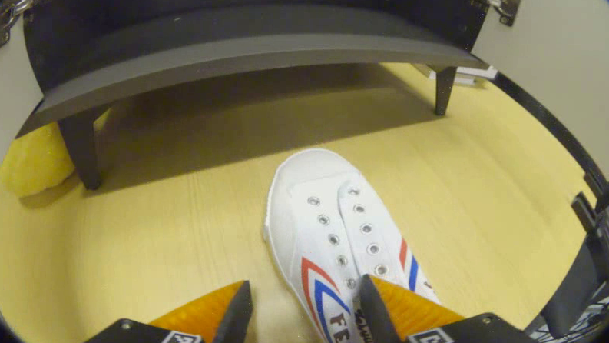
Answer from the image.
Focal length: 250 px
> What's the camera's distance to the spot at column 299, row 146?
Maybe 0.261 metres.
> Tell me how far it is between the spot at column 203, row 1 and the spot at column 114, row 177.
They're about 0.303 metres apart.
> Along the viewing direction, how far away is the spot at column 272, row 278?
Approximately 0.168 metres.
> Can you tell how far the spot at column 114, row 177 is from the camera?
Around 0.208 metres.
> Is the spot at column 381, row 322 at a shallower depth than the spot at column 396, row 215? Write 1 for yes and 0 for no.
1
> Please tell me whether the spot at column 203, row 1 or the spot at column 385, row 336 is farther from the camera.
I think the spot at column 203, row 1.
